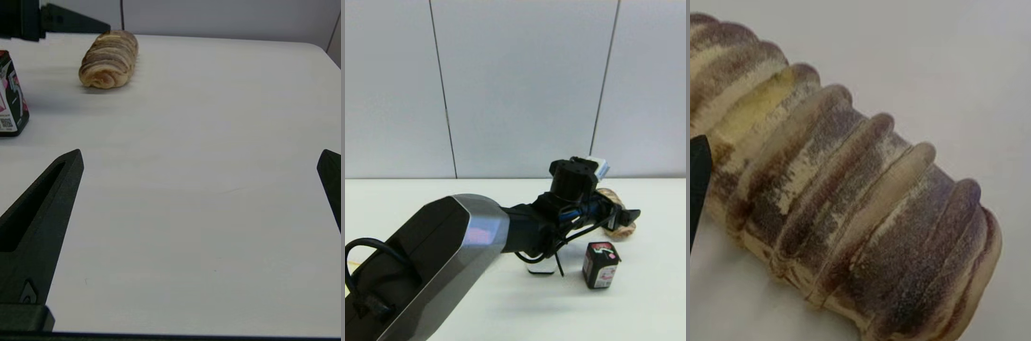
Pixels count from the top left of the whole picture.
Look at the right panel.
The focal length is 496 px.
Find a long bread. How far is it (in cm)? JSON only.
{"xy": [797, 187], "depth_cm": 15.2}
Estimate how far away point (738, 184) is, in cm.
15.3
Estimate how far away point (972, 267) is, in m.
0.154
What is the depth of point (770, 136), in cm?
15.7
